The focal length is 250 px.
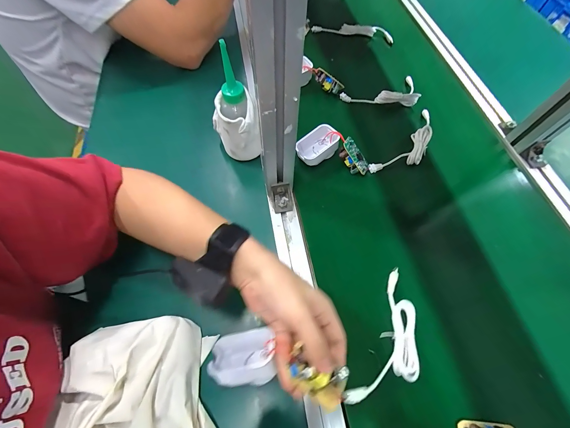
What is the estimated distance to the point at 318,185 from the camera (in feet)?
1.375

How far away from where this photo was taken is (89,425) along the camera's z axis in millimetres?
234

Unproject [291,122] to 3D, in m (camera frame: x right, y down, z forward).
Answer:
(0.006, -0.099, 0.270)

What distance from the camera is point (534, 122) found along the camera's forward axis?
41.2 centimetres

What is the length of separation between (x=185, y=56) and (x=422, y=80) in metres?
0.513

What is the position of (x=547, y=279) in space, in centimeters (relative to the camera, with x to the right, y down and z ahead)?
(40.1, 10.0, 38.5)

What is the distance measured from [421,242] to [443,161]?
207mm

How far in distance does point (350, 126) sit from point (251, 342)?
17.66 inches

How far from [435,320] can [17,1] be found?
0.927m

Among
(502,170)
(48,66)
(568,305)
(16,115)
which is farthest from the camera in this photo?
(16,115)

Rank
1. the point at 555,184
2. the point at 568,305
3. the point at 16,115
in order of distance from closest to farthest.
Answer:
the point at 568,305 → the point at 555,184 → the point at 16,115

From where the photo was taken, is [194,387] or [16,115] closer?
[194,387]

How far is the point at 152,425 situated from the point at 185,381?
0.044m

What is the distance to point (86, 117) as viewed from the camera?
64.2cm

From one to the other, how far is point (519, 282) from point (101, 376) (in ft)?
1.908

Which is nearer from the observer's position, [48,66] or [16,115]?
[48,66]

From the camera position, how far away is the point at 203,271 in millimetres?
259

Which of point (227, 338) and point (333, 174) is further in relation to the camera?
point (333, 174)

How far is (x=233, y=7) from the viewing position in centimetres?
55.7

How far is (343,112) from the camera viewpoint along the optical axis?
522 mm

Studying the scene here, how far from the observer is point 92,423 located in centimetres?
23.5

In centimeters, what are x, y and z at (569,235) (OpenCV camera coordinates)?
(42.7, 3.2, 37.8)

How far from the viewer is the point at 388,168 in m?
0.433
